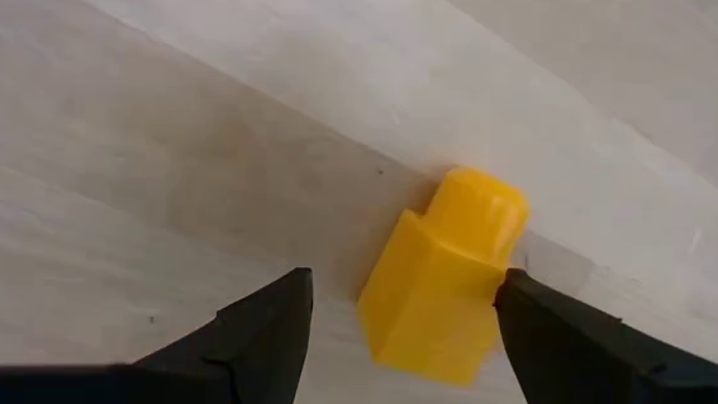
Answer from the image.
Guess how far the small yellow block @ (445, 276) is from the lens. In inches, please. Number only.

4.3

From the small yellow block @ (445, 276), how far is pixel (114, 113)? In inches, please. Number only.

3.9

Report the depth value at pixel (10, 352). In inches, please. Number only.

5.0

What's the straight distance from pixel (10, 352) over to pixel (161, 345)? In inches, please. Number only.

1.7

Which one is closer up, pixel (161, 345) or pixel (114, 113)?

pixel (114, 113)

